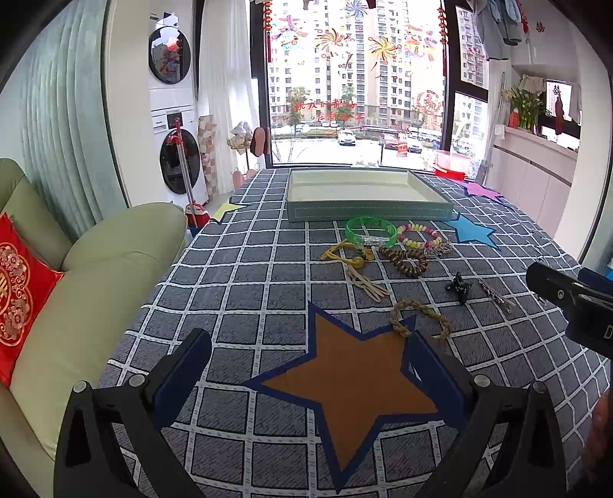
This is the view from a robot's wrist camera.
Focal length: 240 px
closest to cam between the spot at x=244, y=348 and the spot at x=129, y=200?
the spot at x=244, y=348

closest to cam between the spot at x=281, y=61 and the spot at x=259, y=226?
the spot at x=259, y=226

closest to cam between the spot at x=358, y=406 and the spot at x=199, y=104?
the spot at x=358, y=406

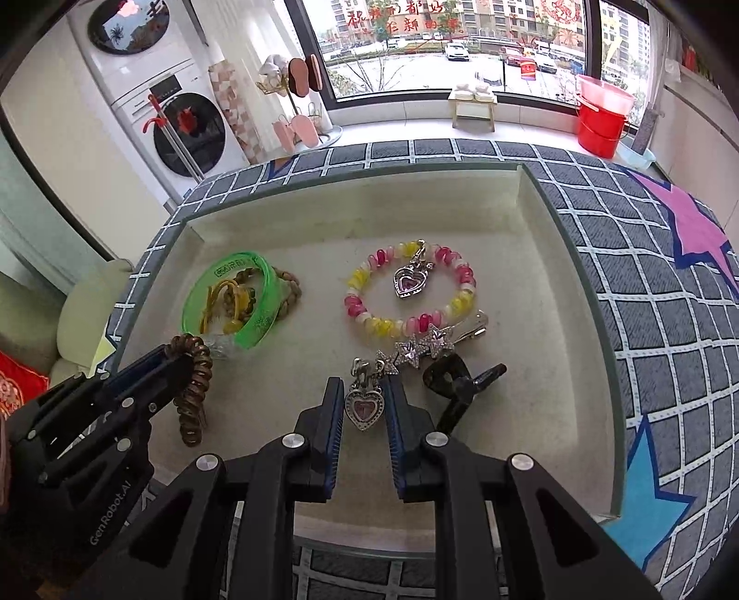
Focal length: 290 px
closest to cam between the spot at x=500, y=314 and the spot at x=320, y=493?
the spot at x=320, y=493

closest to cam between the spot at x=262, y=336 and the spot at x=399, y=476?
the spot at x=399, y=476

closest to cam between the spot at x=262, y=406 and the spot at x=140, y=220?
the spot at x=262, y=406

